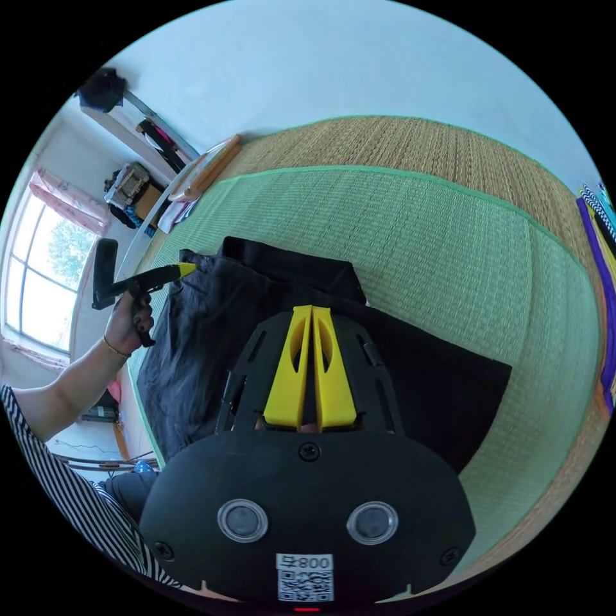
(1) camera to point <190, 410> distance pls
No need to be exact. Write numbers in words.
Solution: Two hundred seventy-four millimetres.
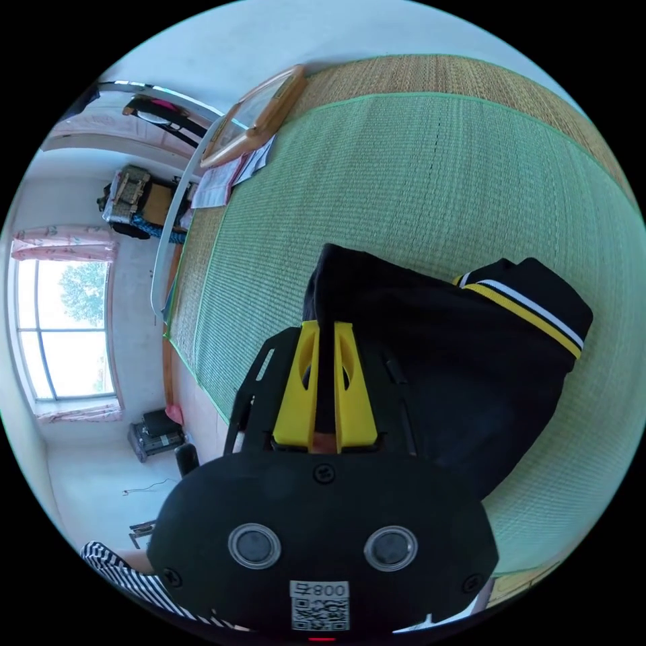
(2) camera to point <188, 416> distance pls
No need to be exact. Write numbers in words.
Solution: Two thousand five hundred fifteen millimetres.
